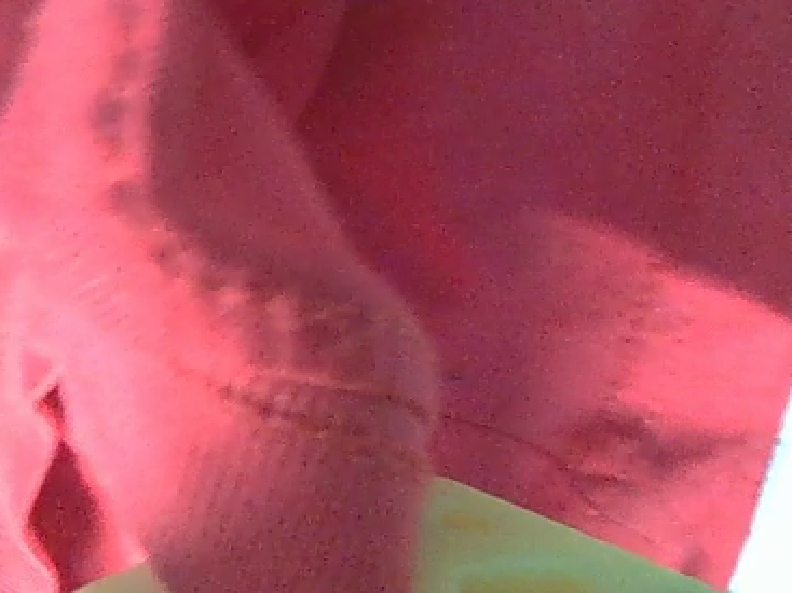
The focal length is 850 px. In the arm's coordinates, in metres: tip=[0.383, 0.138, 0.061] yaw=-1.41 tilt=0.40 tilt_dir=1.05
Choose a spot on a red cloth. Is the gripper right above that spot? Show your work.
Red cloth: at (190, 173)
Going straight down, the gripper lands at: (473, 373)
Gap right in the picture ≈ -0.023 m
Gap up in the picture ≈ 0.038 m
Picture right, in the arm's axes = (cos(yaw), sin(yaw)) = (cos(-1.41), sin(-1.41)) = (0.160, -0.987)
Picture up, in the arm's axes = (-sin(yaw), cos(yaw)) = (0.987, 0.160)
Move = gap right × picture right + gap up × picture up = -0.023 × (0.160, -0.987) + 0.038 × (0.987, 0.160) = (0.034, 0.029) m
New position = tip + move = (0.383, 0.138) + (0.034, 0.029) = (0.417, 0.167) m
Distance to move = √(0.034² + 0.029²) = 0.045 m
Lined up (within 0.02 m)? 0.045 ≥ 0.02, so no
